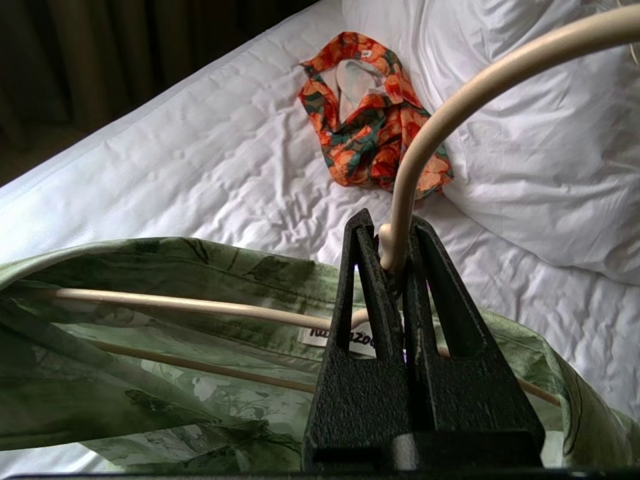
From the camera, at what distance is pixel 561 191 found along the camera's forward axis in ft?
2.472

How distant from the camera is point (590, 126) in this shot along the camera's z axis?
27.78 inches

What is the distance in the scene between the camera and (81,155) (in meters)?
0.790

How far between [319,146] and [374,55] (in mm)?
235

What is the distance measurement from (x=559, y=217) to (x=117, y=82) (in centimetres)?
144.1

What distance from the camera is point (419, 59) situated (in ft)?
2.941

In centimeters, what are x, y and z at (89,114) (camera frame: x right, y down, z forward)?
(-76.0, -41.7, 149.1)

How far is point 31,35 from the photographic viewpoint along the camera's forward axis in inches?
51.83

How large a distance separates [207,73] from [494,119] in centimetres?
60.9

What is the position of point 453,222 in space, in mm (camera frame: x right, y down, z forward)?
(275, -36, 861)

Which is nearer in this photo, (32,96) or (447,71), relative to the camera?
(447,71)

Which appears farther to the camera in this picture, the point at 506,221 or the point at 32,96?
the point at 32,96

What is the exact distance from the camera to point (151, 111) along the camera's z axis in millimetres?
869

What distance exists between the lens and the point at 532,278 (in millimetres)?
817

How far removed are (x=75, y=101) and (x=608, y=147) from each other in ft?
5.064

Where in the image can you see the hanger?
(196, 305)

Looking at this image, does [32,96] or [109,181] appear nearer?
[109,181]

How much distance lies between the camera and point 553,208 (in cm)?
76.8
